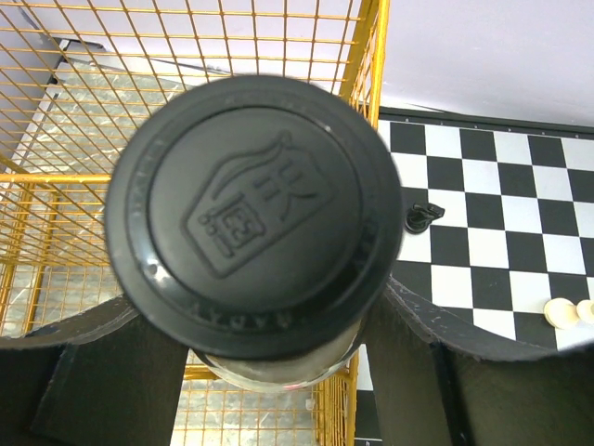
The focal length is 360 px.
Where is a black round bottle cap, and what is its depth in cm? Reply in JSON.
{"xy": [254, 206], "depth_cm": 6.9}
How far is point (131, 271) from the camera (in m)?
0.064
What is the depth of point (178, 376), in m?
0.119
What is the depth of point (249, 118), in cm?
7.2
